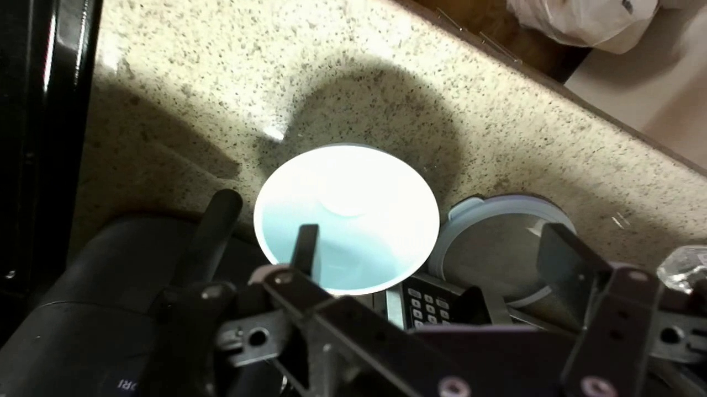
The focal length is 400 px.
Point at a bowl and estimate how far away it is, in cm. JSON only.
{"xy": [348, 214], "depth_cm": 48.2}
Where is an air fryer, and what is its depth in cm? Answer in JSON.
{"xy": [83, 331], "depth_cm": 33.6}
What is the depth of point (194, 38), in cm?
38.4
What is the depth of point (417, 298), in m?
0.45
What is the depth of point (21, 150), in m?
0.39
